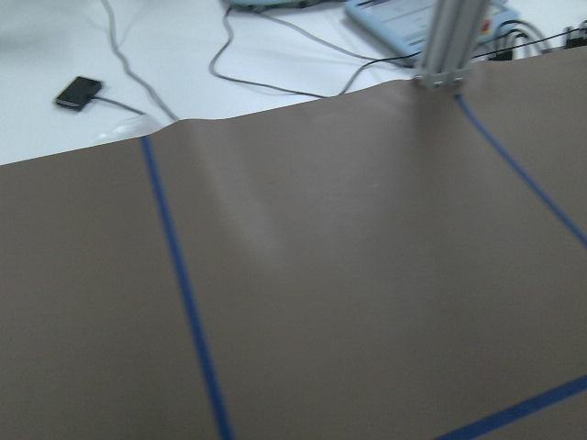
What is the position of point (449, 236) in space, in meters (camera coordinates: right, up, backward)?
(0.164, -0.015, -0.446)

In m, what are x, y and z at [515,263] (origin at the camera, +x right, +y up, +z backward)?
(0.224, -0.042, -0.428)

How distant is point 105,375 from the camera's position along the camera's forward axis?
1.106ft

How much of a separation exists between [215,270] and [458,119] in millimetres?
389

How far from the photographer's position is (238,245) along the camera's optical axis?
424 mm

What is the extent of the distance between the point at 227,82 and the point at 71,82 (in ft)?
0.84

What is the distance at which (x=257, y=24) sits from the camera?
2.703 ft

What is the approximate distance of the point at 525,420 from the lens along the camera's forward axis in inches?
13.04

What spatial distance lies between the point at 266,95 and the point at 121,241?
34.9cm

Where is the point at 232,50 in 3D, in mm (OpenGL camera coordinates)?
(-110, 308, -766)

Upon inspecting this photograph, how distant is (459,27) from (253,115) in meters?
0.27

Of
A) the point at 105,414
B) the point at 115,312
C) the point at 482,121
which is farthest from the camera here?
the point at 482,121

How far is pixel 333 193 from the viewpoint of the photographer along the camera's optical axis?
47.7cm

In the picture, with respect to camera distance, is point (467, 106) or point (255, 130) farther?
point (467, 106)

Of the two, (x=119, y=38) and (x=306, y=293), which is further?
(x=119, y=38)

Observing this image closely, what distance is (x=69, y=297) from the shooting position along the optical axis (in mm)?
379

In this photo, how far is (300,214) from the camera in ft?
1.50

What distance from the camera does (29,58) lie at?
0.72 meters

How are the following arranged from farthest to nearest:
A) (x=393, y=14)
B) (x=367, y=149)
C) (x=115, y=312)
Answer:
(x=393, y=14) → (x=367, y=149) → (x=115, y=312)

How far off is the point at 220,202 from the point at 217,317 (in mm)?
134

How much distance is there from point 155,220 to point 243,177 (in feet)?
0.36

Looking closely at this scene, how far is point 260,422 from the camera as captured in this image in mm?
323

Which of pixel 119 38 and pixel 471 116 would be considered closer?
pixel 471 116
